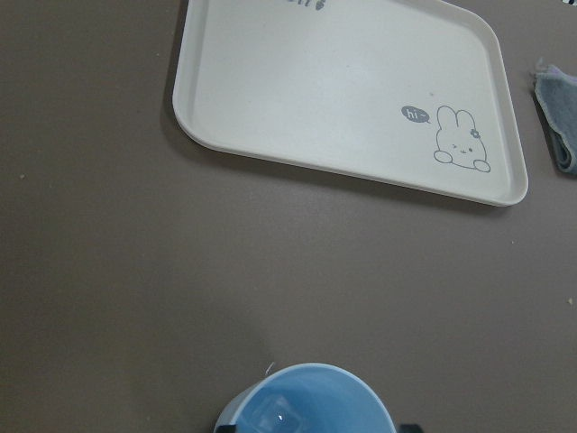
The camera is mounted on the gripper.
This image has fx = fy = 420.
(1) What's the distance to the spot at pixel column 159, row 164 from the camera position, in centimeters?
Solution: 27.6 centimeters
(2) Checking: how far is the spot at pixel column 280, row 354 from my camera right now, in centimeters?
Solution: 25.8 centimeters
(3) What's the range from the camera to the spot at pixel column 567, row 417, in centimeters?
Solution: 31.0 centimeters
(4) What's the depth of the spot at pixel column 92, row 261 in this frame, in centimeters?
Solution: 24.2 centimeters
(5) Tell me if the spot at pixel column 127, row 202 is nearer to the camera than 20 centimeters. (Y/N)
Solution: N
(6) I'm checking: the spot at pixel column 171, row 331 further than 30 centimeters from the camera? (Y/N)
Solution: N
